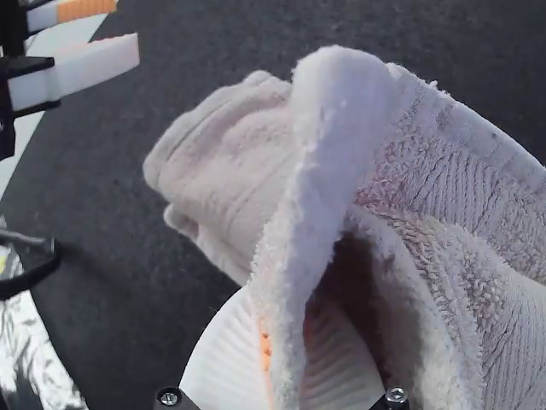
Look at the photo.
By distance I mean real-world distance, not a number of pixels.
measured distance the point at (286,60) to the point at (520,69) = 147 millimetres
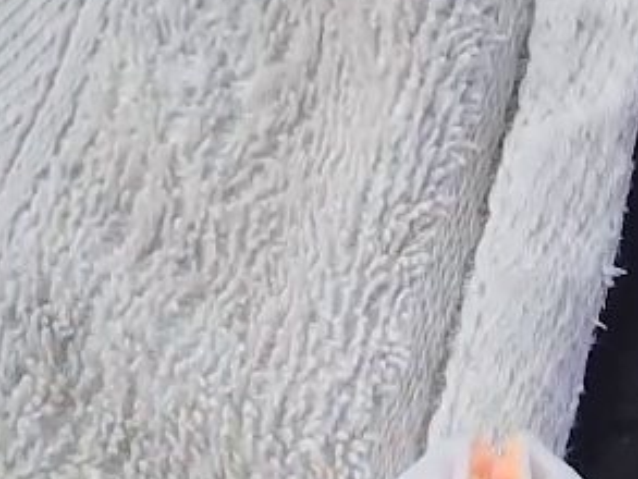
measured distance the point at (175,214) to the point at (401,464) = 37 millimetres
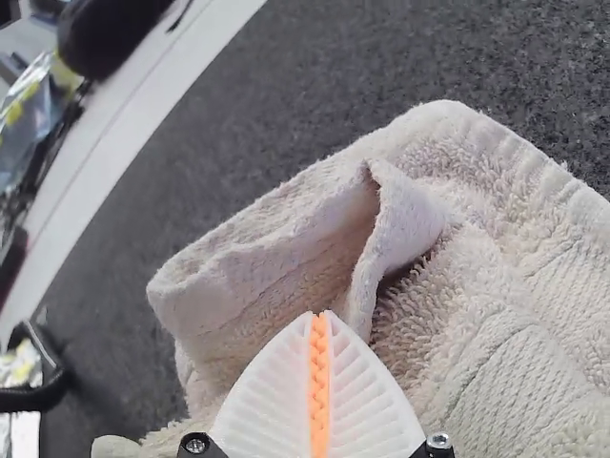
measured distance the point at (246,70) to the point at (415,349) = 230 millimetres
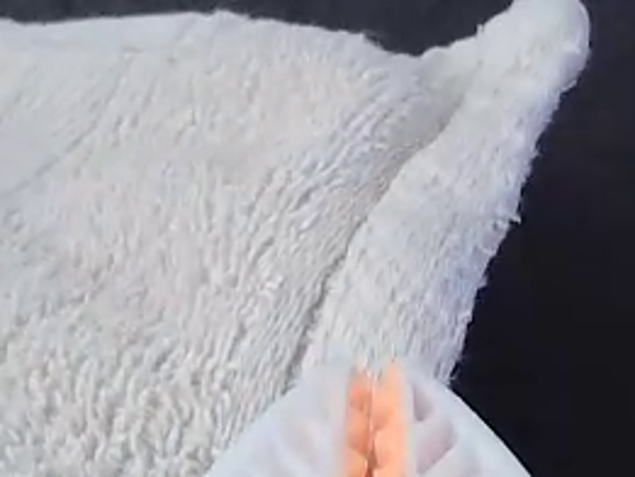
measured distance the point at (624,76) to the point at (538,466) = 61 millimetres
